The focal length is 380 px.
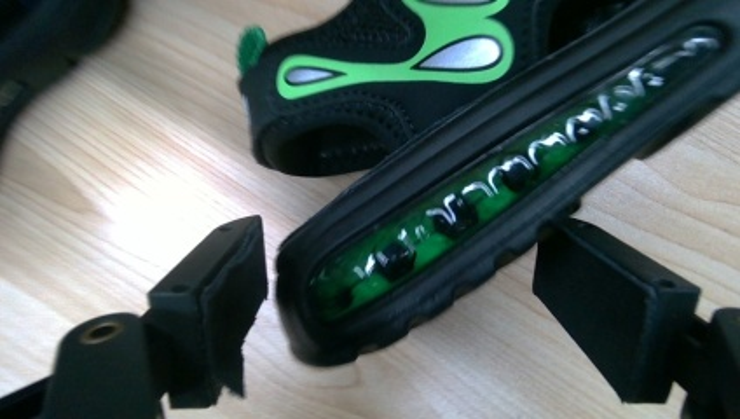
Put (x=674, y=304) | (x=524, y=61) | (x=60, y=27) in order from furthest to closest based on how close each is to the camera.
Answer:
(x=60, y=27), (x=524, y=61), (x=674, y=304)

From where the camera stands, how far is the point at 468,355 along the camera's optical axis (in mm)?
142

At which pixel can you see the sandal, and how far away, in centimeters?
(487, 210), 7.3 centimeters

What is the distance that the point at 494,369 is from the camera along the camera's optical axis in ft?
0.47

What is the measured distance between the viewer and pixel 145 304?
14.2cm

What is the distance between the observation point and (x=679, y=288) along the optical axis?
6.2cm

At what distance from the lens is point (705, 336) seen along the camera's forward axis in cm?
6.1

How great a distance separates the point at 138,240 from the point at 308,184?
0.07 metres

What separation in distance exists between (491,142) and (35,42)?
0.15 meters

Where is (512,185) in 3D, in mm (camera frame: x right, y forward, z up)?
(27, 73, 4)

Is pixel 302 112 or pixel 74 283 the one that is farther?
pixel 74 283

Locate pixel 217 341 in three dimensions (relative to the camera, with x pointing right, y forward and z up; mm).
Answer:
(-28, 68, -24)

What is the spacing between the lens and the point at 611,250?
2.97 inches

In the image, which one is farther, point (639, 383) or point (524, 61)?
point (524, 61)

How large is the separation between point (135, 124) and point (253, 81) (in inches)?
2.77

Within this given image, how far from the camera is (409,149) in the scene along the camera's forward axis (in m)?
0.08

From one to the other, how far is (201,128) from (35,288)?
87mm

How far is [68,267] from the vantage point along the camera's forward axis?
0.466ft
